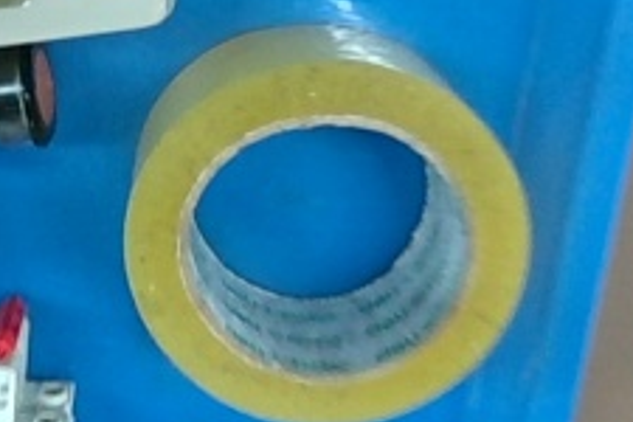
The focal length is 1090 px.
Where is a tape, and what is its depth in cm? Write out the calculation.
Position in the image: (358, 355)
Opposite edges: (170, 85), (461, 375)
Span in the image = √((461 - 170)² + (375 - 85)²) = 411 px
Actual span ≈ 11.8 cm
Distance = focal length · actual span / span in the image = 1090 · 11.8 / 411 = 31.3 cm
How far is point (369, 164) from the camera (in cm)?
34.6
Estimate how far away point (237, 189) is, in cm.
34.7
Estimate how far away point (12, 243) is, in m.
0.352
